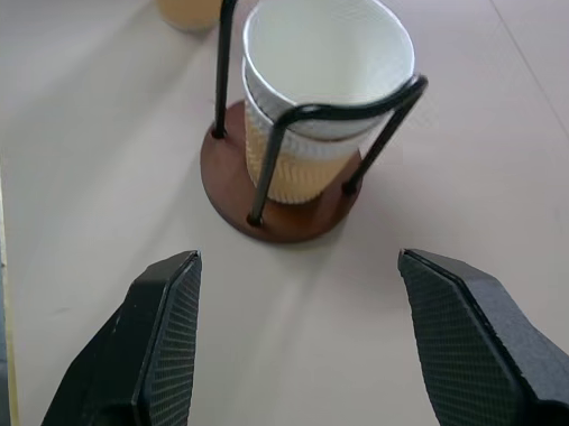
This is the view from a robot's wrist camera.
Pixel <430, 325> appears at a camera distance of 0.090m.
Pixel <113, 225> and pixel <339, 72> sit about 0.158m from each other.
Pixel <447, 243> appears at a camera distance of 0.298m.
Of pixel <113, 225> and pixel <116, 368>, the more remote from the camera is pixel <113, 225>.
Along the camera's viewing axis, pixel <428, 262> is 0.095m out.
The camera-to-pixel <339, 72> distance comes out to 0.229m.
